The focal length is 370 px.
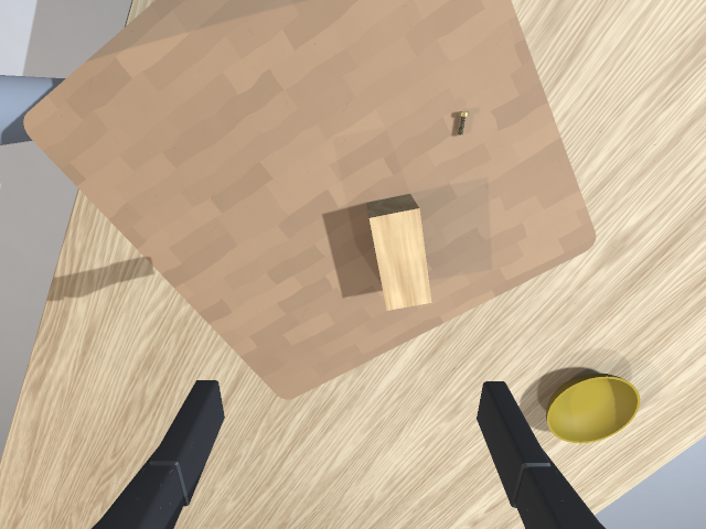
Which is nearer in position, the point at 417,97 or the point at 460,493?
the point at 417,97

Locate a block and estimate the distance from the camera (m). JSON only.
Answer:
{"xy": [399, 251], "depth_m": 0.330}

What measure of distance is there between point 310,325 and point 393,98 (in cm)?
25.3

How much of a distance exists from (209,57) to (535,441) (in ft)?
1.144

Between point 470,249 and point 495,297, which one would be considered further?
point 495,297

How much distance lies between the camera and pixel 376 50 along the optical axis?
0.307 m

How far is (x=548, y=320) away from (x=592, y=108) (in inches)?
8.92

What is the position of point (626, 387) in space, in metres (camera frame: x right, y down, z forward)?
(0.333, 0.150, 0.446)

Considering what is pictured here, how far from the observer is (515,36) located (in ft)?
0.998

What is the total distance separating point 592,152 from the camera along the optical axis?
345 mm

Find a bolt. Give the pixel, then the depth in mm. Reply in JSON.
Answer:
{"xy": [462, 121], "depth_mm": 325}

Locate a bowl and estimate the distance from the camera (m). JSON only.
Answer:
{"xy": [591, 408], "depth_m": 0.479}

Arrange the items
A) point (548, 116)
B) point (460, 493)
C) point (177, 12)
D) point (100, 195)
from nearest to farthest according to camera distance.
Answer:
point (177, 12)
point (548, 116)
point (100, 195)
point (460, 493)

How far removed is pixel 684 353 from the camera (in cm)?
44.8

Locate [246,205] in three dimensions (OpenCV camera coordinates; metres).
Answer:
(-0.105, -0.058, 0.361)

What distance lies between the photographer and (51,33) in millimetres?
994

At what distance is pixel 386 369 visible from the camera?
452 millimetres

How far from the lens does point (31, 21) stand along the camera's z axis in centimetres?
98.2

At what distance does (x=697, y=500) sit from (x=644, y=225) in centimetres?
248.6

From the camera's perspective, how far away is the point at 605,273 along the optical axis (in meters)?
0.400
